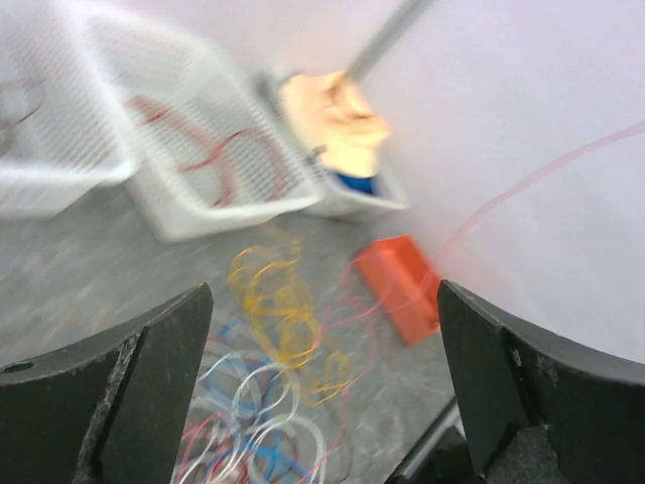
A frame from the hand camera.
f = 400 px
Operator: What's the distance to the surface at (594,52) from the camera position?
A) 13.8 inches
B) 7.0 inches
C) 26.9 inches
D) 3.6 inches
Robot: C
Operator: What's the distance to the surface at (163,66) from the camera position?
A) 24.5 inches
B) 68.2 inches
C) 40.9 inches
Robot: A
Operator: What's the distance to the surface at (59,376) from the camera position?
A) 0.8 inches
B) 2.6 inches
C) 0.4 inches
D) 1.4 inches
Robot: B
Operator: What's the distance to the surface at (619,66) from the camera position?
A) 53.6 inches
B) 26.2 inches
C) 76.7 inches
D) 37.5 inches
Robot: B
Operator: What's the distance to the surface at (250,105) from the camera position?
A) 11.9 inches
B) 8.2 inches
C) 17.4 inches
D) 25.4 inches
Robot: D
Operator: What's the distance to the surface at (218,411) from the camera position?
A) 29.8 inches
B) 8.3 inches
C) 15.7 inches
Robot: C
